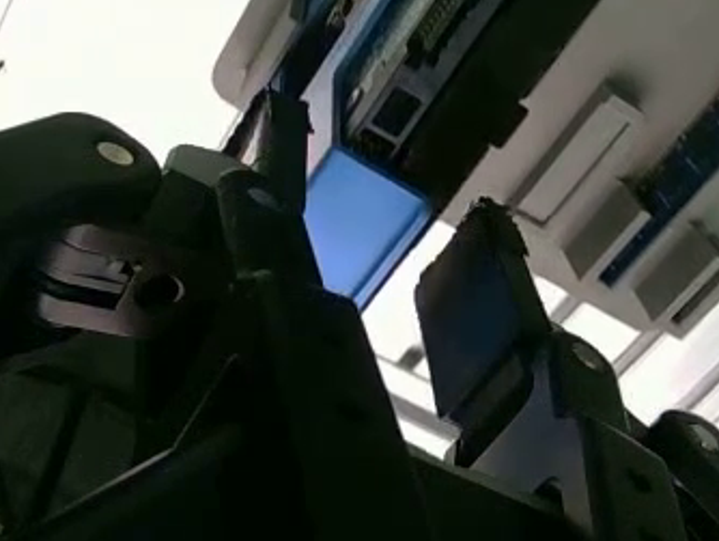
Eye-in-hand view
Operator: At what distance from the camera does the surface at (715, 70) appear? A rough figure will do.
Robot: The surface at (715, 70) sits about 30 cm away.
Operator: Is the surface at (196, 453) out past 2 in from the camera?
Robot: Yes
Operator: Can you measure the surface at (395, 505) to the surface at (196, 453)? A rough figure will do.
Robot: Approximately 2 cm.
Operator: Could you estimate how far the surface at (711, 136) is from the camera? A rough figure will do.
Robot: The depth is 30 cm.
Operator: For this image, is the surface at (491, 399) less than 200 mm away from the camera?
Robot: Yes
